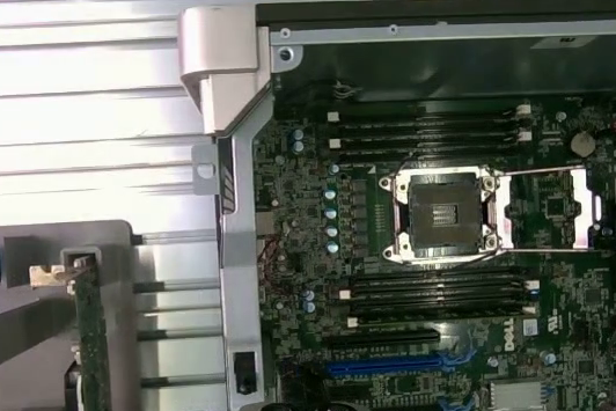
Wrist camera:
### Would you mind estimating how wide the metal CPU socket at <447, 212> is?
Approx. 0.059 meters

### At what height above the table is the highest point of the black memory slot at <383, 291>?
Approx. 0.022 meters

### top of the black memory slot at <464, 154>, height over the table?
Approx. 0.020 meters

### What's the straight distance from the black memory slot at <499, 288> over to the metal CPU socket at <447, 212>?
Approx. 0.074 meters

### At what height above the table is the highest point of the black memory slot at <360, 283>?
Approx. 0.021 meters

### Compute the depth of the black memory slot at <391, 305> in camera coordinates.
Approx. 0.360 meters

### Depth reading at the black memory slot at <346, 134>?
Approx. 0.351 meters

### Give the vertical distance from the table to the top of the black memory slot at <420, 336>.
Approx. 0.022 meters

